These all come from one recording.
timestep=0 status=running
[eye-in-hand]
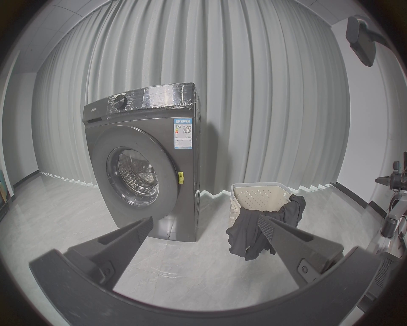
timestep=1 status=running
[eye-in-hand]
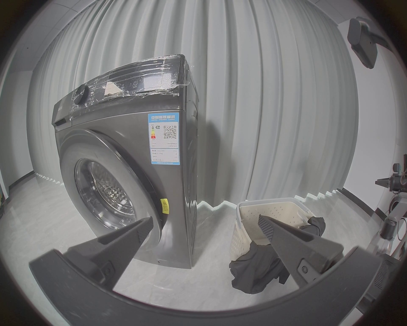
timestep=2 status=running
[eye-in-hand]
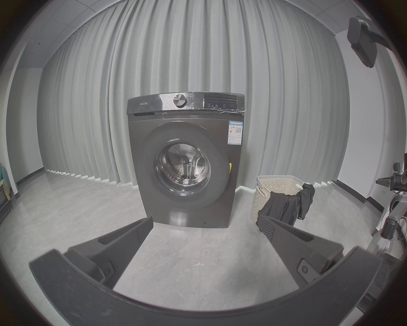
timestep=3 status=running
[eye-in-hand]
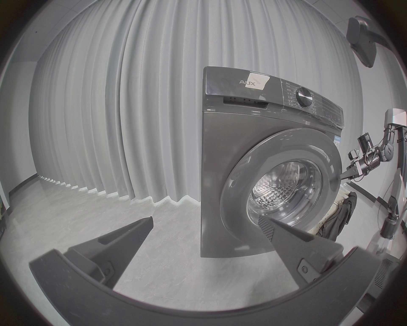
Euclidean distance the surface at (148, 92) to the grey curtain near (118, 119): 30.5 cm
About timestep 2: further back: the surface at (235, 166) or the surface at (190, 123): The surface at (235, 166)
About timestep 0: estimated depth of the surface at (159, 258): 48.1 cm
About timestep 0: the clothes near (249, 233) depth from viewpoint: 41.4 cm
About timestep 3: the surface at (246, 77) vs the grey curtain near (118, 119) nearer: The surface at (246, 77)
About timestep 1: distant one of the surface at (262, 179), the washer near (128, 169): The surface at (262, 179)
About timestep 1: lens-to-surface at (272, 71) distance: 57.7 cm
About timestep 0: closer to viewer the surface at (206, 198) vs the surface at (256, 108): The surface at (256, 108)
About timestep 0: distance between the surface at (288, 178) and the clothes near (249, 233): 94.8 cm
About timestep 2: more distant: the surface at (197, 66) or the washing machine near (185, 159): The surface at (197, 66)
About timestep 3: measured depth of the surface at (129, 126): 73.2 cm
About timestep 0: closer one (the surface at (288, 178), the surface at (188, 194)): The surface at (188, 194)
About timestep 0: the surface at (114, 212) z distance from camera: 54.7 cm
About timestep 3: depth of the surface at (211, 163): 30.4 cm
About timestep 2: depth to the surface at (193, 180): 63.1 cm
